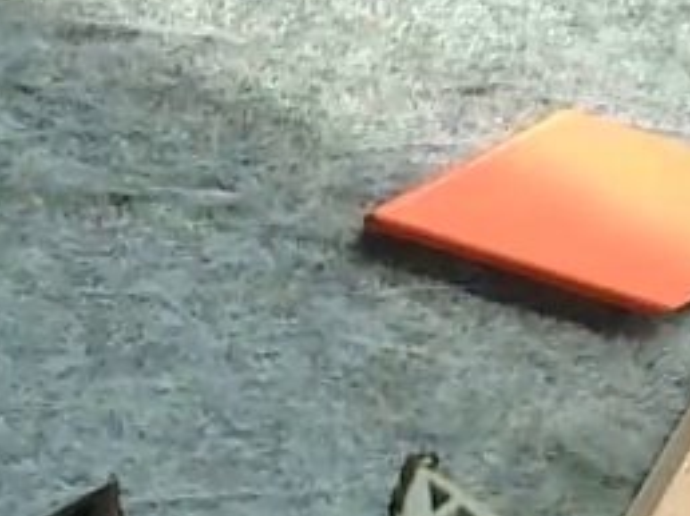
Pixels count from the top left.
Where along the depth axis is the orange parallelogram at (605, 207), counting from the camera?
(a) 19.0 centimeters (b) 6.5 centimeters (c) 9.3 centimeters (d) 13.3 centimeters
a
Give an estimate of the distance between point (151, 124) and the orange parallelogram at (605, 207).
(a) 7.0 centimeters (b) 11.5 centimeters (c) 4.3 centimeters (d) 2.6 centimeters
a
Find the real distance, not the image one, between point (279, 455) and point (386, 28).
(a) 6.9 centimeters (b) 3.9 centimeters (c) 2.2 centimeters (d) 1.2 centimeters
a
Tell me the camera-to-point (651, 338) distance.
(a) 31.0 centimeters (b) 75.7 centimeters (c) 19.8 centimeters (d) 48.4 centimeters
c
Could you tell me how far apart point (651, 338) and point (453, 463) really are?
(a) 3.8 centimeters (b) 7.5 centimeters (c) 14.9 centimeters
a
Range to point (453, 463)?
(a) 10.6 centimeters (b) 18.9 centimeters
b
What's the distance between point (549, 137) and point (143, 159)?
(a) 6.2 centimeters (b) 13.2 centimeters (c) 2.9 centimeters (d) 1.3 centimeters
a
